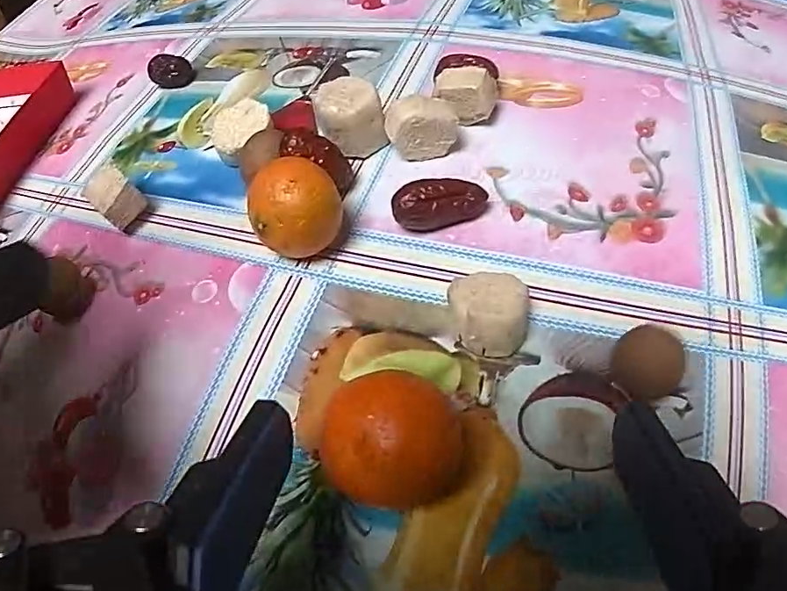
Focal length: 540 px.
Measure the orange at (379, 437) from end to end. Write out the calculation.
Actual size ≈ 3.3 cm
Edge pixels: (322, 428), (463, 450)
Size in the image = √((463 − 322)² + (450 − 428)²) = 143 px
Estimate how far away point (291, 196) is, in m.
0.16
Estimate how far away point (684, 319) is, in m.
0.16
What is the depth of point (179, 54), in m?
0.28
